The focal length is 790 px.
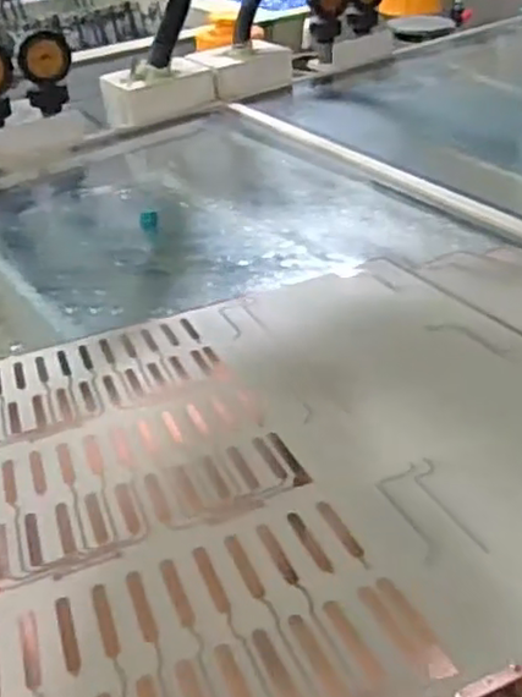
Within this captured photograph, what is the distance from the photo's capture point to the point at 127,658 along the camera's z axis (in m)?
0.392

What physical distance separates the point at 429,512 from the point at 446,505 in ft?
0.036

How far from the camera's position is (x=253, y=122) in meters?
1.198

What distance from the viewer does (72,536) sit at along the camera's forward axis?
0.481 meters

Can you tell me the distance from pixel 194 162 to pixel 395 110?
0.359m

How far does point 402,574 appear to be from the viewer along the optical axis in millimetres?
411

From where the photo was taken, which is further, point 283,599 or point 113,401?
point 113,401

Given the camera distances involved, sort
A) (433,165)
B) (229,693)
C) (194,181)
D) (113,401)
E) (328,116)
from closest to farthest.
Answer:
(229,693)
(113,401)
(433,165)
(328,116)
(194,181)

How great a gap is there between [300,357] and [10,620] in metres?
0.294

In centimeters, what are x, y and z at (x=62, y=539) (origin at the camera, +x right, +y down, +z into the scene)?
(-11.7, 11.2, 48.0)

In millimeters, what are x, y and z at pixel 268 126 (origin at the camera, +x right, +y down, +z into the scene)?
(11, -336, 1180)

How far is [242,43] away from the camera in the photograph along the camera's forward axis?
1.319 m

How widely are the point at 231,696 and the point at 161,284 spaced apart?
0.564 m

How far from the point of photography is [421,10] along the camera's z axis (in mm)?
1736

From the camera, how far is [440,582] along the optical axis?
1.316 ft

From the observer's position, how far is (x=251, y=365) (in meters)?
0.644

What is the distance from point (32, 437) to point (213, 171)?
867 millimetres

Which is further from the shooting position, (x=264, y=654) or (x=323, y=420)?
(x=323, y=420)

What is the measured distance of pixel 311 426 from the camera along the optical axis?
21.45 inches

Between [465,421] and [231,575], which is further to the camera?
[465,421]

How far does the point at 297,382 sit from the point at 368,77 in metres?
0.949

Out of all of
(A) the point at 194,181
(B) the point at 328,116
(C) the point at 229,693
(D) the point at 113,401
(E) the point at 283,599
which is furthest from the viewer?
(A) the point at 194,181

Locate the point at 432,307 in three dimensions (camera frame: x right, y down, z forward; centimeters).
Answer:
(14.4, -3.5, 66.7)
